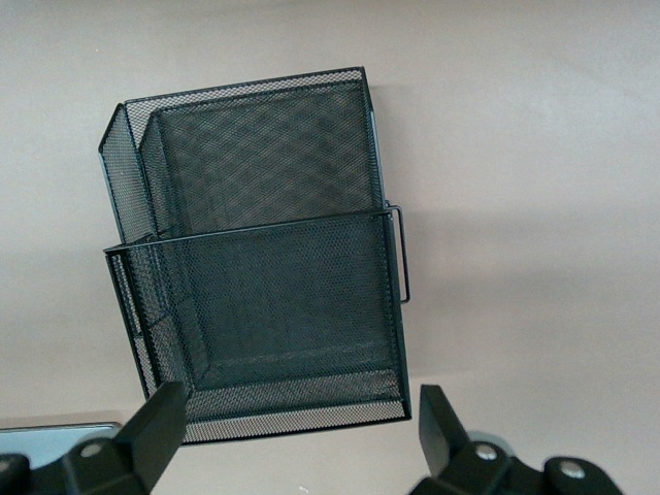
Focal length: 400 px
Let me know the depth of point (x=421, y=426).
Answer:
Approx. 14.6 centimetres.
Depth of point (x=160, y=167) from the viewer?
Answer:
Approx. 45.3 centimetres.
For this image, determine the depth of point (x=80, y=73).
Answer:
Approx. 45.4 centimetres.
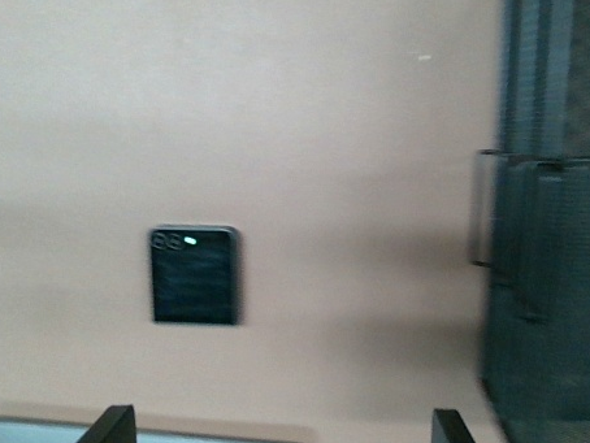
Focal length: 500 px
Let me know the depth of point (x=74, y=196).
Answer:
Approx. 42.9 centimetres.
Depth of point (x=439, y=243) from the viewer?
Answer:
Approx. 39.7 centimetres.
For this image, determine the depth of point (x=268, y=14).
Answer:
Approx. 38.6 centimetres.
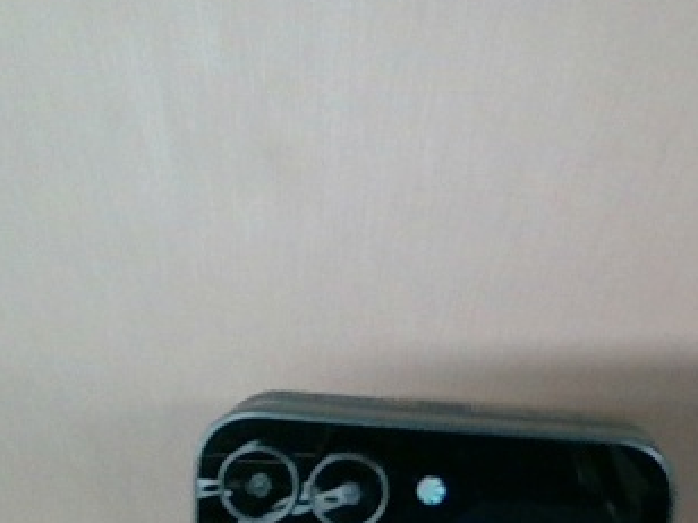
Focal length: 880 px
Let me know the depth of point (x=579, y=48).
Answer:
Approx. 16.7 centimetres.
Depth of point (x=540, y=164) from the viewer?
Answer:
Approx. 16.9 centimetres.
For this image, determine the depth of point (x=538, y=311).
Answer:
Approx. 16.9 centimetres.
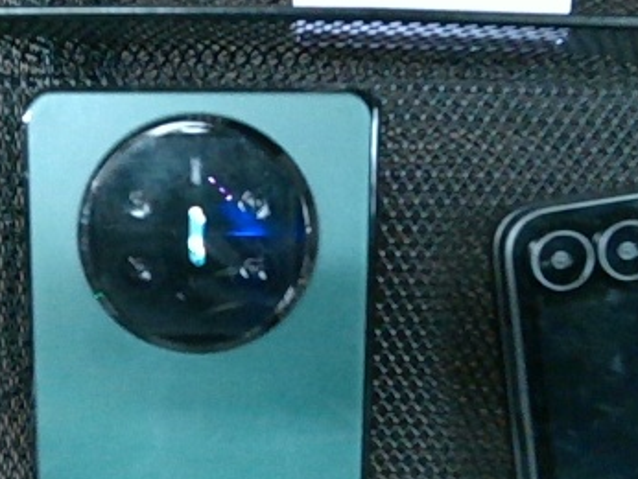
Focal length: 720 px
Let me know the depth of point (x=155, y=192).
Answer:
Approx. 13.8 centimetres.
Depth of point (x=598, y=459) from the viewer?
Answer:
Approx. 15.1 centimetres.
For this image, determine the depth of point (x=34, y=209).
Answer:
Approx. 13.8 centimetres.
